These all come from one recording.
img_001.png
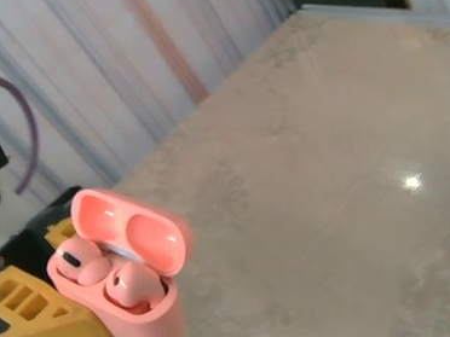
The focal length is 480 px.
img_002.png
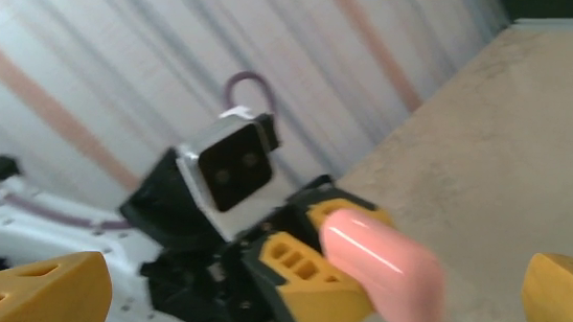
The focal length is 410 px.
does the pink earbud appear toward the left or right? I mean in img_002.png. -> Right
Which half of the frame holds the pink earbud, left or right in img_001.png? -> Left
